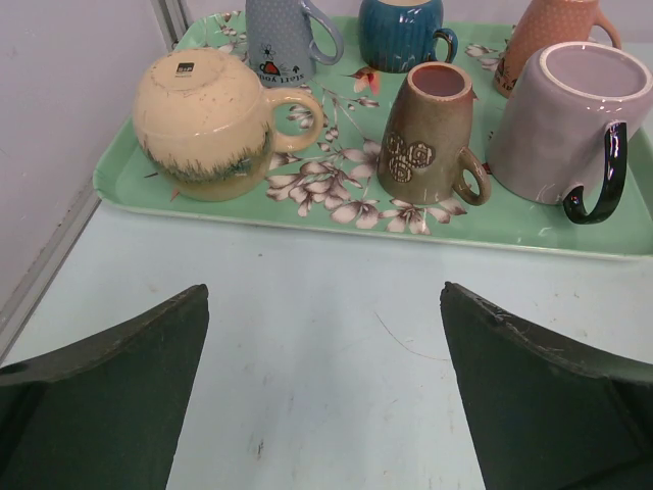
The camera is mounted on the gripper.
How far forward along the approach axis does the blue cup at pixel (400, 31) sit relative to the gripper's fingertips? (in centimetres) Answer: 31.7
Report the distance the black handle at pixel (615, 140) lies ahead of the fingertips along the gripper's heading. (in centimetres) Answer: 12.6
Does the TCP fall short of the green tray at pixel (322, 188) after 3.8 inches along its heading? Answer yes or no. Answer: Yes
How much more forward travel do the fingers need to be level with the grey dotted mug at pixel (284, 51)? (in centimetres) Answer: 29.7
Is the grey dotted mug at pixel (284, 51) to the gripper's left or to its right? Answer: left
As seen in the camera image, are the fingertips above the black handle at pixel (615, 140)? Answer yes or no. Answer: No
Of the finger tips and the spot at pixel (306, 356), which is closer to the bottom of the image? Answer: The spot at pixel (306, 356)
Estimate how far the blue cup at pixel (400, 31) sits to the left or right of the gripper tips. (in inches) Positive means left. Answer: -2.8
